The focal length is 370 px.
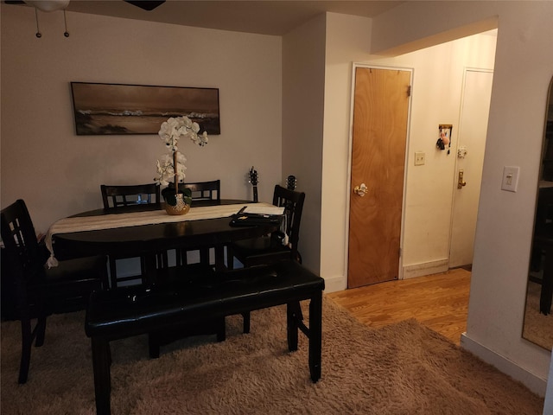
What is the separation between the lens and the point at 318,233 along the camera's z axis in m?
3.26

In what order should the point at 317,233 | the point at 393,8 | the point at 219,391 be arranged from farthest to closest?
the point at 317,233
the point at 393,8
the point at 219,391

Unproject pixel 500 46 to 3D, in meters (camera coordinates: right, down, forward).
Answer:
(1.23, -0.88, 2.02)

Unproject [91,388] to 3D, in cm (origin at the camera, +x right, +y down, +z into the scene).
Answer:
(-102, 100, 203)

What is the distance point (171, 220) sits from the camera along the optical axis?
7.73ft

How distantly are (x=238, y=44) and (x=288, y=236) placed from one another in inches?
75.8

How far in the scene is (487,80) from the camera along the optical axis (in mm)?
3582

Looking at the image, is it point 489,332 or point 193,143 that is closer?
point 489,332

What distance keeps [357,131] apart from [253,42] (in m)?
1.33

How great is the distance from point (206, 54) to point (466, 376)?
3178 mm

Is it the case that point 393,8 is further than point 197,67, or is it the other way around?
point 197,67

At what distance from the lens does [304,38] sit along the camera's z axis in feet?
10.5

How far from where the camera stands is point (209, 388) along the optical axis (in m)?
2.03

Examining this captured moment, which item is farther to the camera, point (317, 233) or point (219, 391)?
point (317, 233)

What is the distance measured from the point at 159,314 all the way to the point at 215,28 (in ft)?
8.66

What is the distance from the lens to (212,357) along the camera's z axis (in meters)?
2.31

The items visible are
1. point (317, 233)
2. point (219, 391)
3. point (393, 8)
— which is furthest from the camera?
point (317, 233)

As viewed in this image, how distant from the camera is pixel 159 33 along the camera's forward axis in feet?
10.4

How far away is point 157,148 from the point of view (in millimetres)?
3320

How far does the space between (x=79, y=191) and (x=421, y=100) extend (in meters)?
3.10

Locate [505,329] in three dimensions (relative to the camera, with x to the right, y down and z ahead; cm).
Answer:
(132, 71, 213)

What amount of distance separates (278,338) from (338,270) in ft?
3.46

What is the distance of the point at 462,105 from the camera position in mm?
3516
